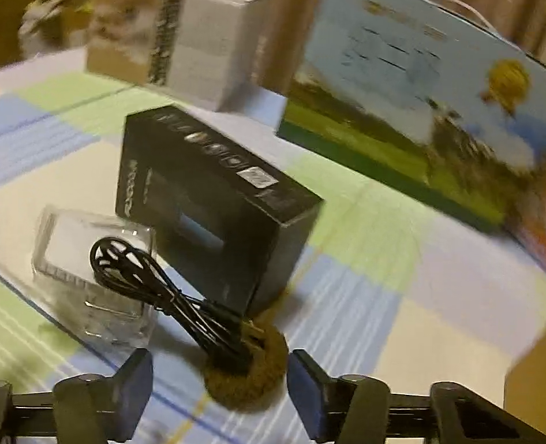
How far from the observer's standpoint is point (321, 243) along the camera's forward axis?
0.341 metres

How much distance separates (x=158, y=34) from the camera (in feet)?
1.455

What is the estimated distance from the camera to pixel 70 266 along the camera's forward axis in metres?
0.192

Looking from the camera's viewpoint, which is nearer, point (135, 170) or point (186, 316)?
point (186, 316)

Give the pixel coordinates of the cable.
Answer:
[164, 284]

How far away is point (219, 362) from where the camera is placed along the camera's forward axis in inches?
7.87

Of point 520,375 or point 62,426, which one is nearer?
point 62,426

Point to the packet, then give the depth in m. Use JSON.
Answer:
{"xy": [69, 243], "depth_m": 0.203}

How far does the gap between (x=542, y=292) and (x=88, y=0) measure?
45.58 inches

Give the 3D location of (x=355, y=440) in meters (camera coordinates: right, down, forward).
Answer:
(0.016, 0.038, 0.069)

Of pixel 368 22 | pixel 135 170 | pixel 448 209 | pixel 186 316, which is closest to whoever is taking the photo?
pixel 186 316

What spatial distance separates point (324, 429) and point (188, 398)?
124mm

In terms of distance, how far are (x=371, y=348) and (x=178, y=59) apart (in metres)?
0.367

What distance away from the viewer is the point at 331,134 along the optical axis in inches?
18.04

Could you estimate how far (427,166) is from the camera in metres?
0.443

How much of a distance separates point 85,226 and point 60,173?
119mm

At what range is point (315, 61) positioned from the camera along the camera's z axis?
1.389 feet

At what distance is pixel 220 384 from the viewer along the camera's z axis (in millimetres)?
199

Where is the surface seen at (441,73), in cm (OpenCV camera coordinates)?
(17.0, -14.8, 39.0)
